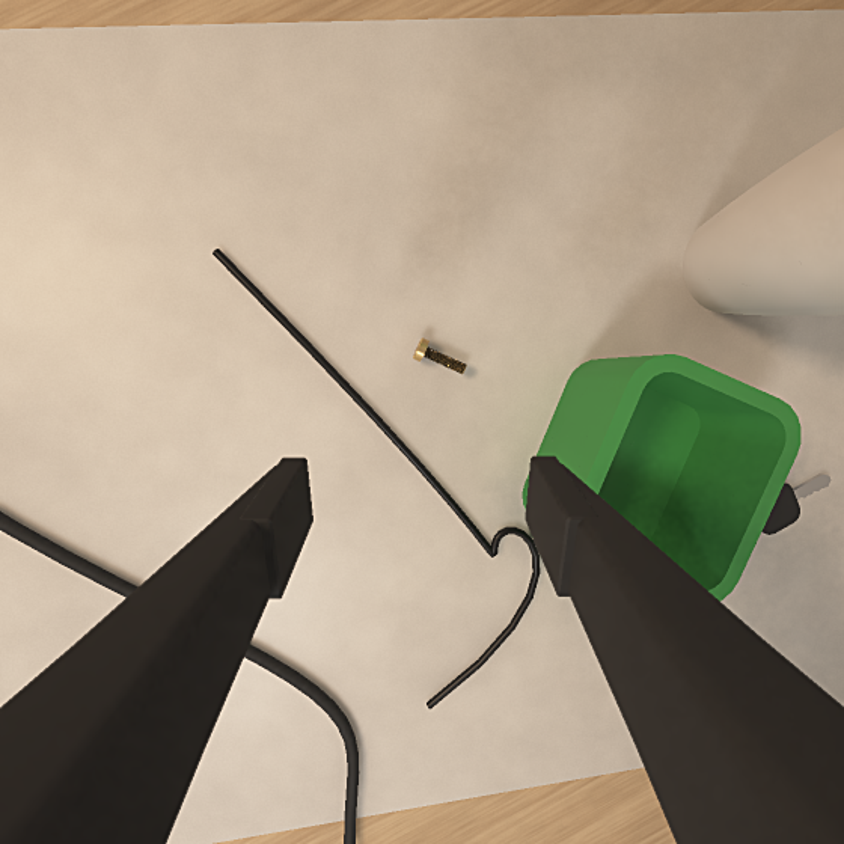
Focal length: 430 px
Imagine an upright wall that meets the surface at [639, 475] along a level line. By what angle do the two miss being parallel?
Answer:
90°
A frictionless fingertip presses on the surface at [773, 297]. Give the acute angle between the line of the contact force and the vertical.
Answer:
83°
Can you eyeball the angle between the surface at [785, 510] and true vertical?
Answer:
90°
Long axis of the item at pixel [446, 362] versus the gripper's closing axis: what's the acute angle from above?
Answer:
24°
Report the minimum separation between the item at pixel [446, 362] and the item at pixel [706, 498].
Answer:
5 centimetres
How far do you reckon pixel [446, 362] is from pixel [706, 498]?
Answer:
14 centimetres
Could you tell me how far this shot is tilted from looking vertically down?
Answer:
8°
